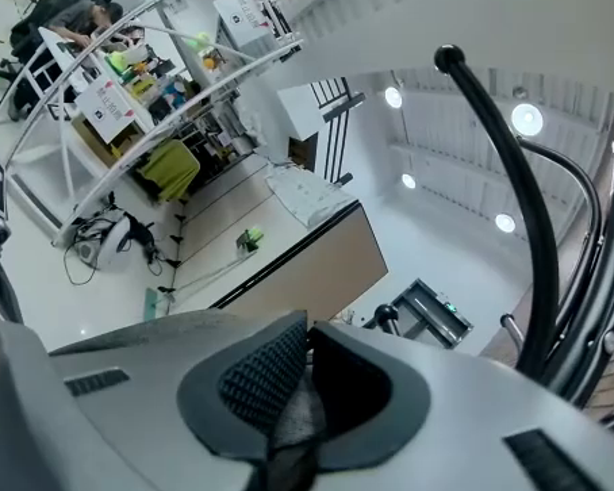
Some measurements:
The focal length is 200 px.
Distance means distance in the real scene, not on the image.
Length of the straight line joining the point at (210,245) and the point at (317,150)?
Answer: 308.5 cm.
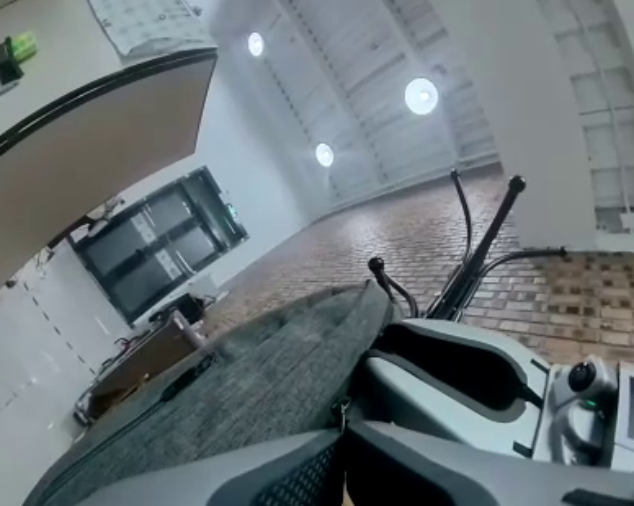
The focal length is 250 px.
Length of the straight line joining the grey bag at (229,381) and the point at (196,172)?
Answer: 558.7 cm.
